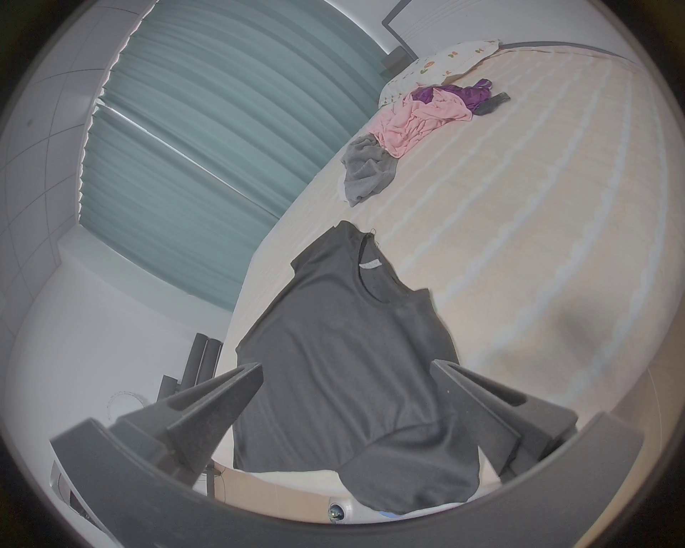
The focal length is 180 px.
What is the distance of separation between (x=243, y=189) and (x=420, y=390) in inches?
70.60

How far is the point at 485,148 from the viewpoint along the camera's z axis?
22.1 centimetres

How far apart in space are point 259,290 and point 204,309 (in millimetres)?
2028

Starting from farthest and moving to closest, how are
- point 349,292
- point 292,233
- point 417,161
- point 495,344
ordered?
1. point 292,233
2. point 417,161
3. point 349,292
4. point 495,344

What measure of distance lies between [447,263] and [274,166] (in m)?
1.595

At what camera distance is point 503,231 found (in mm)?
163

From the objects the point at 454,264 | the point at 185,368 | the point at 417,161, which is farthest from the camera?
the point at 185,368

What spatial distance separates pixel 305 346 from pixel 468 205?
13.76 inches

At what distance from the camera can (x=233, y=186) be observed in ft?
4.514

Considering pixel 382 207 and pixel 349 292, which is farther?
pixel 382 207

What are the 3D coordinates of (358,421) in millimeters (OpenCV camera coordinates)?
(19, 169, 178)

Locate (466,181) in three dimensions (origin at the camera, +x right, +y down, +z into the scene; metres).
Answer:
(0.189, -0.140, 0.229)

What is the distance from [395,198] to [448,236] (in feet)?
0.538

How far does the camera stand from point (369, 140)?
400 mm

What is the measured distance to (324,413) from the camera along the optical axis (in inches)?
8.55

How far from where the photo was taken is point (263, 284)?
75.5 cm

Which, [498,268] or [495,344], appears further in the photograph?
[498,268]

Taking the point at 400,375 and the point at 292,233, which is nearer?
the point at 400,375

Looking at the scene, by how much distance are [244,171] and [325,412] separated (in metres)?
1.717

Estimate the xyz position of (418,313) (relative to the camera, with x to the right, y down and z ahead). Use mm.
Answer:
(86, 44, 198)

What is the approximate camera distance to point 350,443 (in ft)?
0.550

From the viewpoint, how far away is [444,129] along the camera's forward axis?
12.94 inches

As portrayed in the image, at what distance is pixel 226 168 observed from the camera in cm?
126.1
